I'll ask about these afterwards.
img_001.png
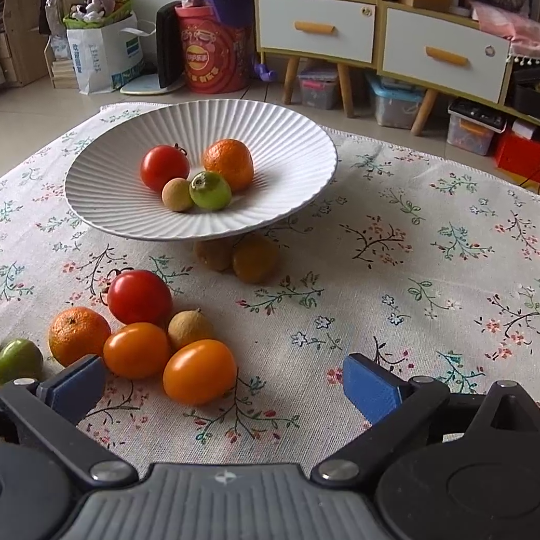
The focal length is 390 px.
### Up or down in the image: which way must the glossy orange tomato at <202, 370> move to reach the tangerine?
Up.

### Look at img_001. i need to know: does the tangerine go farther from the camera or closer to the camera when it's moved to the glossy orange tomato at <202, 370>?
Closer.

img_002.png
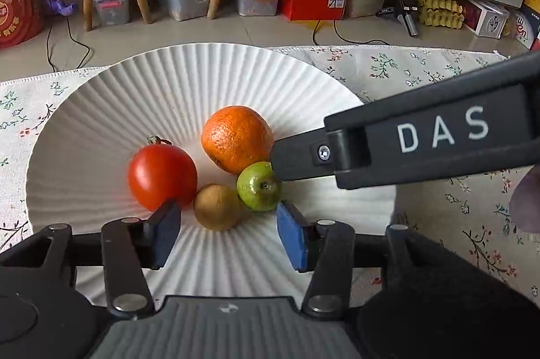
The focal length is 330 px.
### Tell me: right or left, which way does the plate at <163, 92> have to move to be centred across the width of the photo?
Right.

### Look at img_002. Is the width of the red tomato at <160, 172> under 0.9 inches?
No.

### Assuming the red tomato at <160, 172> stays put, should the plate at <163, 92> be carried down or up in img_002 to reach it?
Down.

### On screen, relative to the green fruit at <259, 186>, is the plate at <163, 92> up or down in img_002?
Up.

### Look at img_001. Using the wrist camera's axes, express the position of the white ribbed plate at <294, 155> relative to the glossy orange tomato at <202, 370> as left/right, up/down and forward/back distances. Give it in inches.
Right 2.6 inches, then up 5.4 inches, then forward 4.8 inches.

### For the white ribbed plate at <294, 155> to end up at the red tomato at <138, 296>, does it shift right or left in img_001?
Left.

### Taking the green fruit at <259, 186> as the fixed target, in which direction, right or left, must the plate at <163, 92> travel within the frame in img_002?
Right.

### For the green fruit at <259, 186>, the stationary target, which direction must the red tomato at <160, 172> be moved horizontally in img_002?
Right.

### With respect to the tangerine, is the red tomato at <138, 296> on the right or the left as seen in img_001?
Left.

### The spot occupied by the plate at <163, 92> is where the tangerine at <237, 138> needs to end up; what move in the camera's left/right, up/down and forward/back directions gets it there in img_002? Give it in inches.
Left 2.0 inches, then up 1.2 inches, then forward 2.0 inches.

